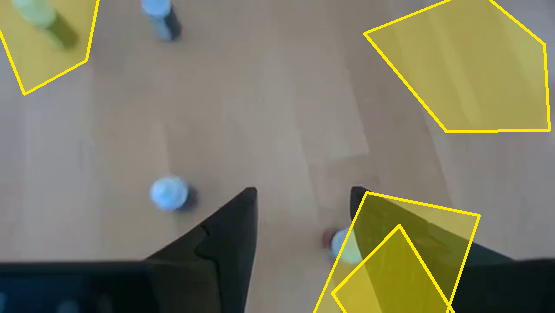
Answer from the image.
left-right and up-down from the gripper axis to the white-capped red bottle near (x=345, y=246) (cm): right: 2.7, down: 4.3
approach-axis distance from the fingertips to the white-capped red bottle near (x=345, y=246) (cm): 2.9
